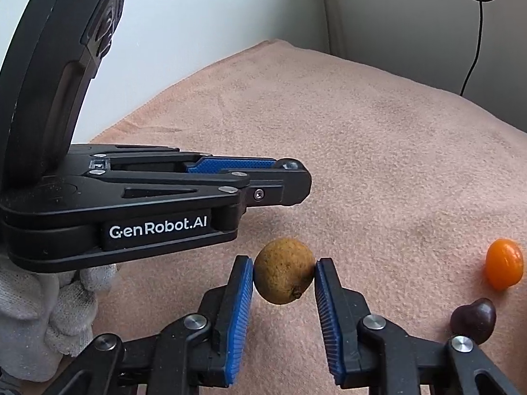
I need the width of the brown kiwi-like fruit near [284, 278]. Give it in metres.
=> Just about 0.025 m.
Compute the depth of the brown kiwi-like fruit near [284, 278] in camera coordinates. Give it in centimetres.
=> Roughly 11.4 cm from the viewpoint.
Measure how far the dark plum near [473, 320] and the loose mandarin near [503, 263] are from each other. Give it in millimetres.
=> Approximately 38 mm.
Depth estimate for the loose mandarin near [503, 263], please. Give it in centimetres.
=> About 12.1 cm.
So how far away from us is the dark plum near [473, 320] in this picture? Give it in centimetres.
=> Close to 10.9 cm.
